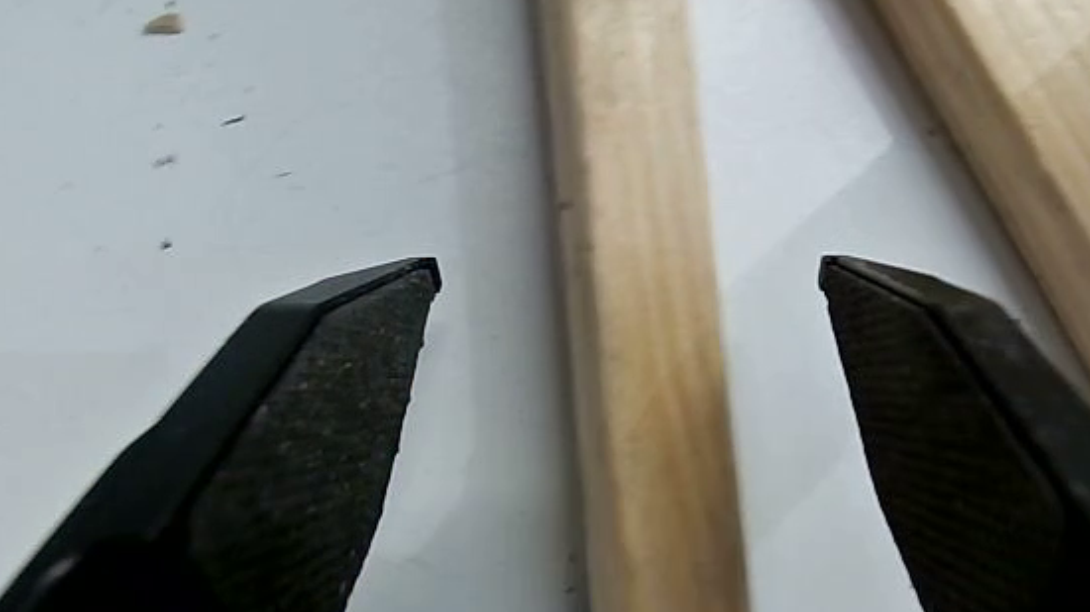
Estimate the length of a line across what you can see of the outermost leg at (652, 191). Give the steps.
Actual span ≈ 2.7 cm
Edge pixels: (558, 201), (705, 187)
Span in pixels = √((705 − 558)² + (201 − 187)²) = 148 px
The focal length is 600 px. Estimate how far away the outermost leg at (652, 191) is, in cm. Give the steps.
Distance = focal length × actual span / span in pixels = 600 × 2.7 / 148 = 10.9 cm
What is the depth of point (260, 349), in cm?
6.2
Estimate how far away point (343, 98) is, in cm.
11.1
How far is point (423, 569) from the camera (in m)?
0.104
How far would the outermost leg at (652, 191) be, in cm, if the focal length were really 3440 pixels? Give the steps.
Distance = focal length × actual span / span in pixels = 3440 × 2.7 / 148 = 62.8 cm
